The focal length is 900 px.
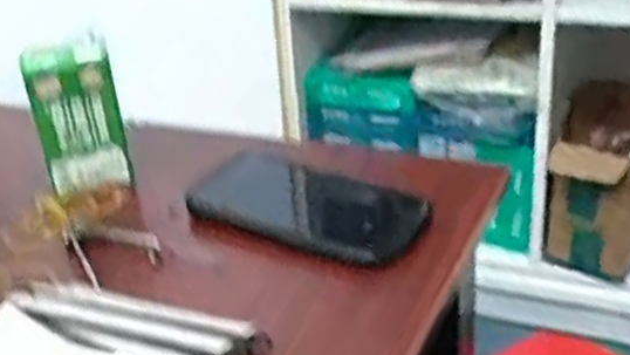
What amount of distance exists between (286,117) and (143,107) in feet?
1.344

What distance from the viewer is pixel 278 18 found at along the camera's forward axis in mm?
1787

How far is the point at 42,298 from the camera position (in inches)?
19.74

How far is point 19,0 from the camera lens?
2.064 m

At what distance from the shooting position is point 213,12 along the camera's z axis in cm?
187.4

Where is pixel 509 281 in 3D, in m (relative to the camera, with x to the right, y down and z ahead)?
(0.412, 0.221, 1.923)

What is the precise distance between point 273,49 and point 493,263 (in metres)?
0.642

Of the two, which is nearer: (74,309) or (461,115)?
(74,309)

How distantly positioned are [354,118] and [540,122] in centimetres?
37.3

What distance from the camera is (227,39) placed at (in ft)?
6.292

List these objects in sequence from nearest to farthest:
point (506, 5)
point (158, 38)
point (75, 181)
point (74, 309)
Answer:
point (74, 309) → point (75, 181) → point (506, 5) → point (158, 38)

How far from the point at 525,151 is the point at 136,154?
1.133 metres

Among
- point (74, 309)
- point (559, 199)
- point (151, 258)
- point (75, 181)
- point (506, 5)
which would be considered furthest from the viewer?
point (559, 199)

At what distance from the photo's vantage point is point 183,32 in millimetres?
1967

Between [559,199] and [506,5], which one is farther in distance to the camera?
[559,199]

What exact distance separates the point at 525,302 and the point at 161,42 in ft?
3.220

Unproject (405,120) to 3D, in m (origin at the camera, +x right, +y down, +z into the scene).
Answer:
(0.179, -0.114, 1.797)

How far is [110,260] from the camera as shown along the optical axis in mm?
610

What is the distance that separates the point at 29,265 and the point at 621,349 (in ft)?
5.303

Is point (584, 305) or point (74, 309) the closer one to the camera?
point (74, 309)

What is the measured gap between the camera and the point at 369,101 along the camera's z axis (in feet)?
5.868

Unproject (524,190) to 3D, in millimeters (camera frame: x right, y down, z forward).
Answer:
(419, 26, 1831)

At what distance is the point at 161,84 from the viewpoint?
6.904 feet
